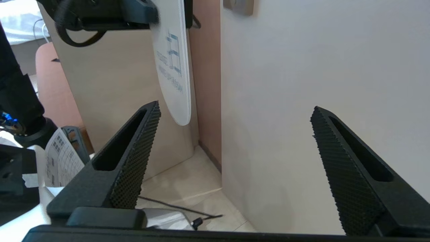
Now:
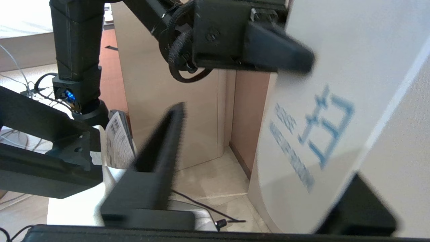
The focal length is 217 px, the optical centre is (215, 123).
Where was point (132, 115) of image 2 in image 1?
[90, 130]
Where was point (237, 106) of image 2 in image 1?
[199, 104]
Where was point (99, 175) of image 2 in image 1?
[34, 198]
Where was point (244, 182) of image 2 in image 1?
[217, 177]
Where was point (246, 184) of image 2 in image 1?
[219, 179]
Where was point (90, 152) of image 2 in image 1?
[23, 175]
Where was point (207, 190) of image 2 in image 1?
[182, 191]
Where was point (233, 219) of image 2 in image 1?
[210, 215]
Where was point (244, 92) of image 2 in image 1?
[203, 90]
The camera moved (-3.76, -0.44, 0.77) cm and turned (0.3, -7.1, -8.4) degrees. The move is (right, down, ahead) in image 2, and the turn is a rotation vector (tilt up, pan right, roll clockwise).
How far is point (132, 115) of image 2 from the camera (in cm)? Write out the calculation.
Match in image 1: (90, 130)
Lens distortion: small
Corrected for the turn = (90, 130) rotated by (-0.3, 7.1, 8.4) degrees = (124, 115)
Parallax in x = 124 - 132 = -8 px, too small to triangulate
Estimated depth ~ 81.8 cm
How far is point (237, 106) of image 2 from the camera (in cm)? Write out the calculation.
Match in image 1: (199, 104)
Lens distortion: small
Corrected for the turn = (199, 104) rotated by (-0.3, 7.1, 8.4) degrees = (229, 105)
Parallax in x = 229 - 237 = -8 px, too small to triangulate
Estimated depth ~ 103.1 cm
